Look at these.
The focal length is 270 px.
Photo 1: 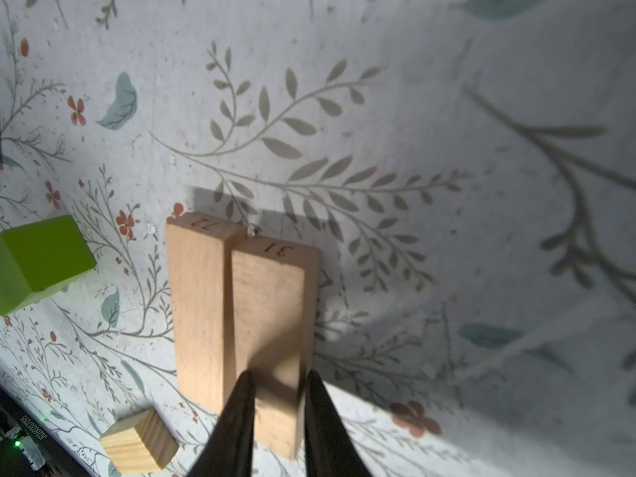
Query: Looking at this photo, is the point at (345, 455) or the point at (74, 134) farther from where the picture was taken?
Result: point at (74, 134)
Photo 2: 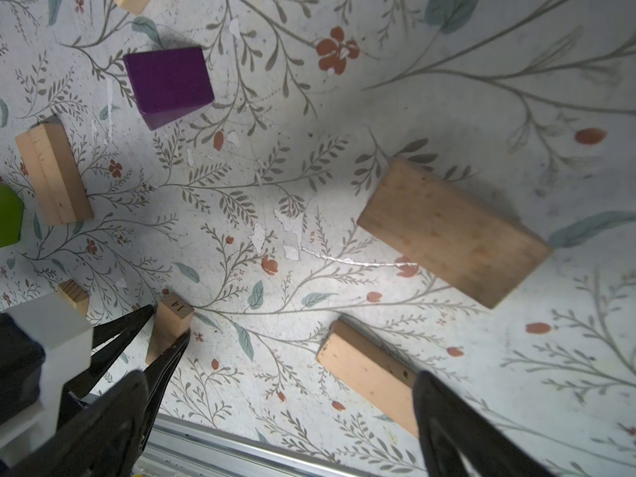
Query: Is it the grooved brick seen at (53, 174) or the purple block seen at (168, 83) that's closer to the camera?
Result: purple block
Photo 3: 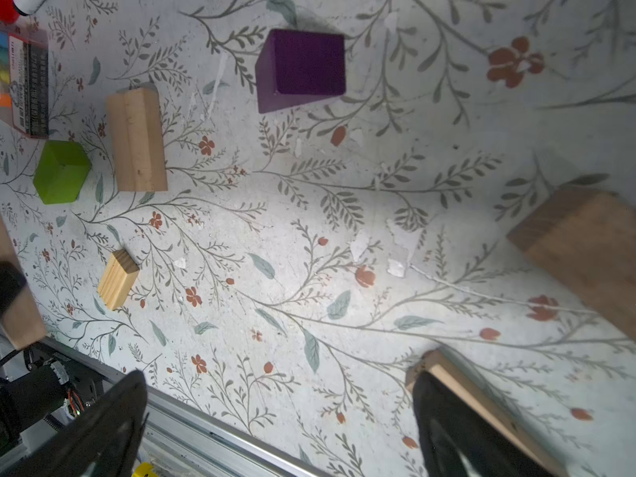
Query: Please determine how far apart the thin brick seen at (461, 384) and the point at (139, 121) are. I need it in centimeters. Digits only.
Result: 26.8
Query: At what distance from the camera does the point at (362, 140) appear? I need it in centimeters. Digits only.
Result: 15.5
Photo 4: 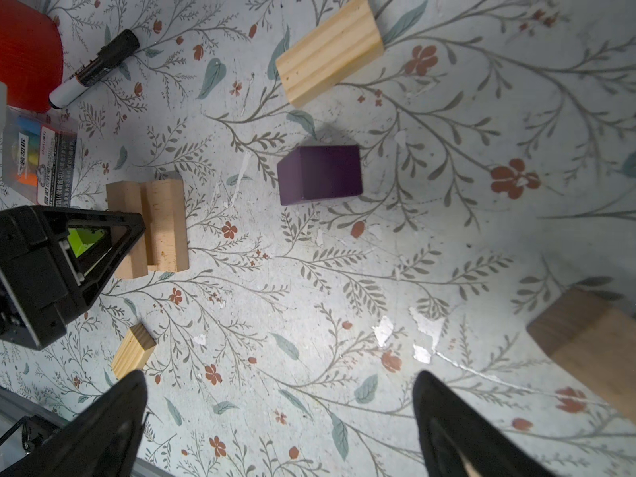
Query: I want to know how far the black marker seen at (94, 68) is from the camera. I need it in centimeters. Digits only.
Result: 22.7
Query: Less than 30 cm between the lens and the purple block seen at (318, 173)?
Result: Yes
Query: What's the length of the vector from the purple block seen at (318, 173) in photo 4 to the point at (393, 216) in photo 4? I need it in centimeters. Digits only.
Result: 5.1
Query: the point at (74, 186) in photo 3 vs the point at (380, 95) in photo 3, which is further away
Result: point at (74, 186) in photo 3
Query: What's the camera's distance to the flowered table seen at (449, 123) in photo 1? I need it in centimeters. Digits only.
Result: 6.6
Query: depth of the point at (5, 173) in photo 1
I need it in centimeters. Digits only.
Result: 13.6
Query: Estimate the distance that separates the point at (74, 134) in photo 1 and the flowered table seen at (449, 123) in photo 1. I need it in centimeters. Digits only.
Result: 14.7
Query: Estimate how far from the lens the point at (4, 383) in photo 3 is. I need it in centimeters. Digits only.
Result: 30.2
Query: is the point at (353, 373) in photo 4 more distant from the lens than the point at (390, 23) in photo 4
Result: Yes
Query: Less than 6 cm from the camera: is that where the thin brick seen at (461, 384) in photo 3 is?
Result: No
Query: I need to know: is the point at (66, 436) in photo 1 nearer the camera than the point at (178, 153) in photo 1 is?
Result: No
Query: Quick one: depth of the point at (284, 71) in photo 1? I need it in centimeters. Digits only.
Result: 7.3
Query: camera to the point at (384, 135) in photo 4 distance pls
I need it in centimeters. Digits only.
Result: 16.6
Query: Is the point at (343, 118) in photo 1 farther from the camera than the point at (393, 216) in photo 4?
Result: No
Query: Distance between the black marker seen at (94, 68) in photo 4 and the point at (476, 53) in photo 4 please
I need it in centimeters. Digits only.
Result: 31.2
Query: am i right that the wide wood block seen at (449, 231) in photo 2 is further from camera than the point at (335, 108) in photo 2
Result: No
